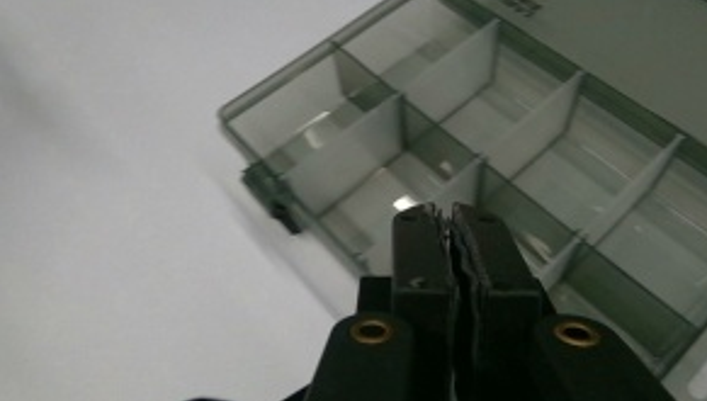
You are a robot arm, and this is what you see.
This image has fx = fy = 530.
- distance from camera to the divided cells near column 533, row 147? Roughly is fine.
- 233 mm
